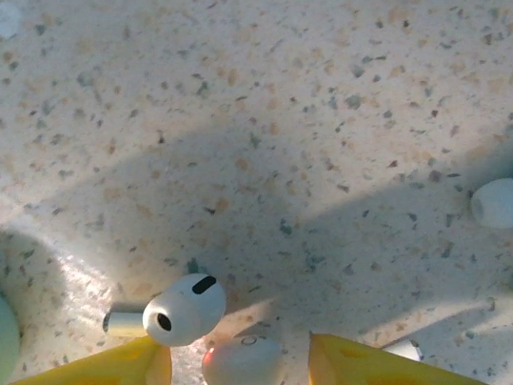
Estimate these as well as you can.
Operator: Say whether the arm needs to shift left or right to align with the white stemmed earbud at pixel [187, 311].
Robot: left
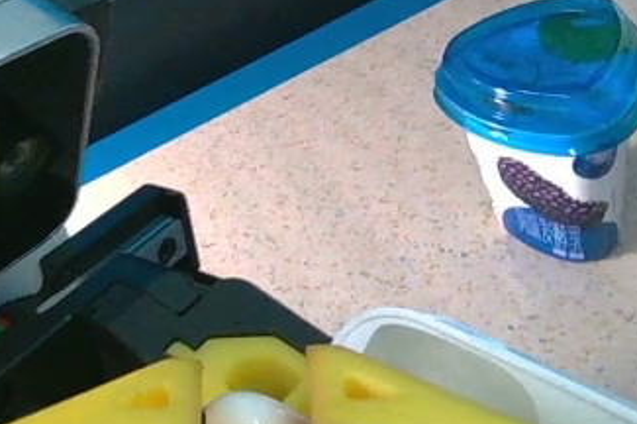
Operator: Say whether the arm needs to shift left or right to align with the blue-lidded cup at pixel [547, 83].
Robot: right
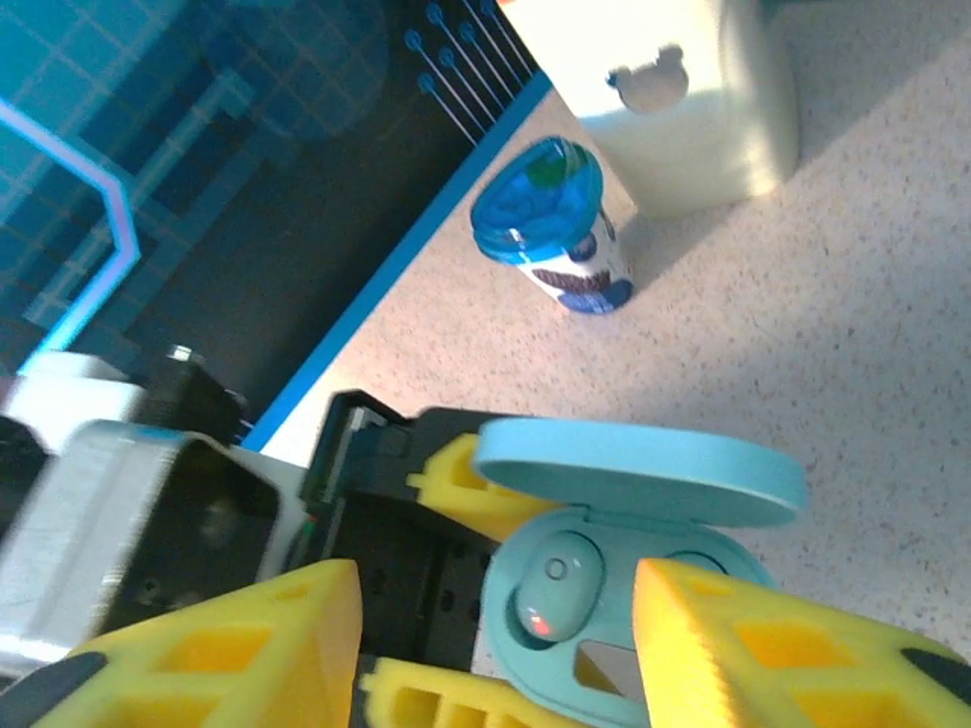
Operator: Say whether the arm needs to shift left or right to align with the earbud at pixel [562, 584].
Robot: right
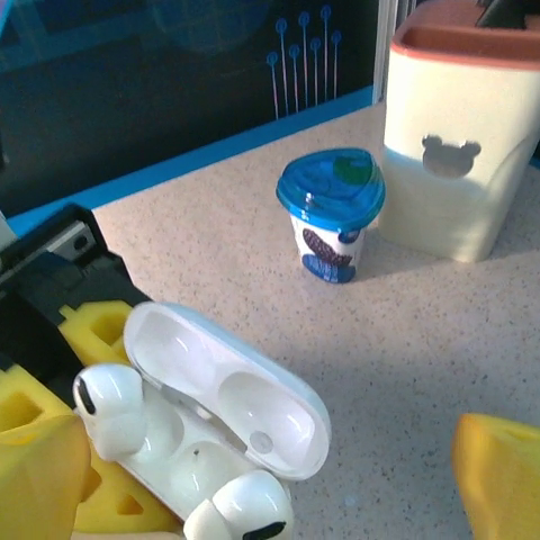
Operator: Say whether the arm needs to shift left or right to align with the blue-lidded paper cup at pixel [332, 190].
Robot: right
